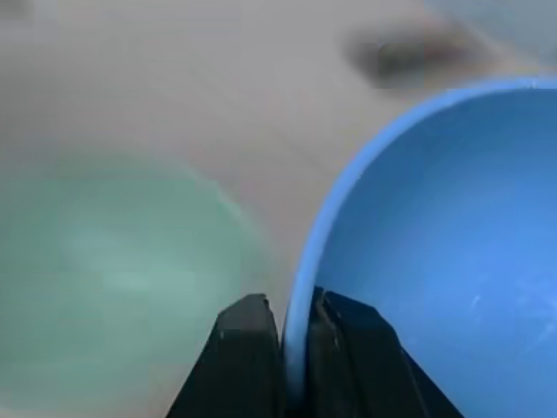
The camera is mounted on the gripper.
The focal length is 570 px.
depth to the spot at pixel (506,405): 0.127 meters
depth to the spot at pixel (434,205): 0.128 meters
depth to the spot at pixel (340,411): 0.067 meters
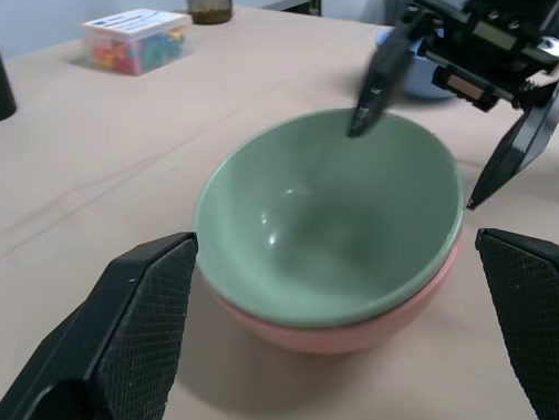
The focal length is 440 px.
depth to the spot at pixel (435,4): 0.202 meters
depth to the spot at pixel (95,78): 0.606 meters
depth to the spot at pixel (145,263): 0.077 meters
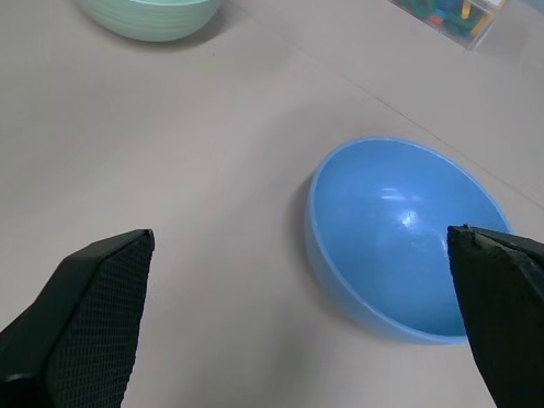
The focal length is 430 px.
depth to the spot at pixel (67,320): 0.063 meters
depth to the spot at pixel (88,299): 0.068 meters
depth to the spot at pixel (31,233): 0.239 meters
